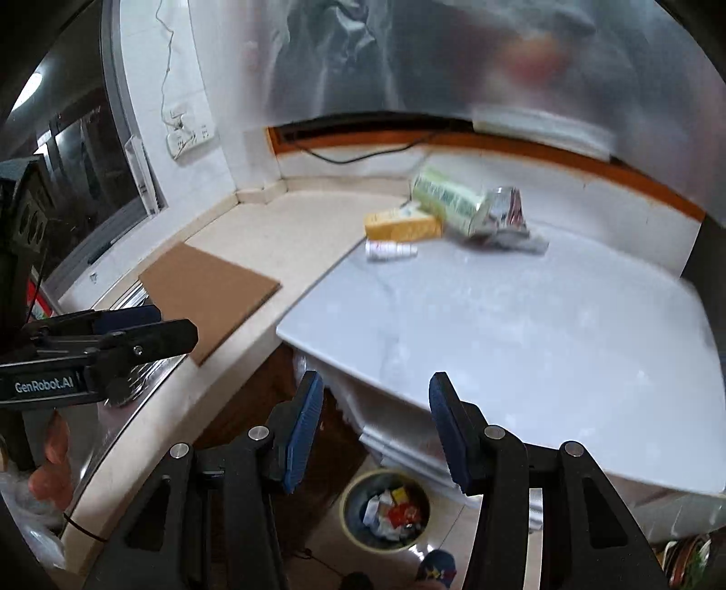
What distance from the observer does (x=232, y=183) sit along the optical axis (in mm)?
728

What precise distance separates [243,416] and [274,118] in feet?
1.950

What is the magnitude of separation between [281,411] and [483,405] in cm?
19.5

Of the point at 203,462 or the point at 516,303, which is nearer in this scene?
the point at 203,462

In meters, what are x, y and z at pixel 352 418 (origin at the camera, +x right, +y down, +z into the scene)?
(-0.040, 0.203, 0.502)

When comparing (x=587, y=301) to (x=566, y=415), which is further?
(x=587, y=301)

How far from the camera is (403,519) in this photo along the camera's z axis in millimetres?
664

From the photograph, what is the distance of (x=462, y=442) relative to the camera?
7.4cm

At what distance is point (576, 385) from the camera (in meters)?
0.214

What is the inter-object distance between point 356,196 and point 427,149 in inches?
7.65

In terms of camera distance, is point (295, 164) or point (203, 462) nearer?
point (203, 462)

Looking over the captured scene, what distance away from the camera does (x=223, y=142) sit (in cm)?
63.1

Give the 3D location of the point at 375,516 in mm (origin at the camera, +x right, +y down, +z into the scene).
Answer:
(8, 624, 686)

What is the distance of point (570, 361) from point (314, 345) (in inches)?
10.89

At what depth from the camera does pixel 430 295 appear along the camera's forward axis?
1.082 ft

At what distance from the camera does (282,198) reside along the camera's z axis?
26.55 inches

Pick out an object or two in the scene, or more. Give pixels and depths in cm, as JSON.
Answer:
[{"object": "white marble table", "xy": [522, 327], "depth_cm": 27.4}, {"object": "crumpled foil wrapper", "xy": [504, 213], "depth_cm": 37.8}, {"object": "yellow box", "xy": [404, 225], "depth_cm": 39.1}, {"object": "round bin", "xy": [386, 511], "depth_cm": 69.1}, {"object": "brown cardboard sheet", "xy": [209, 291], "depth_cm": 40.9}, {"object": "green carton", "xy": [447, 202], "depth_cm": 34.8}]

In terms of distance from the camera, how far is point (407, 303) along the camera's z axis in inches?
12.86
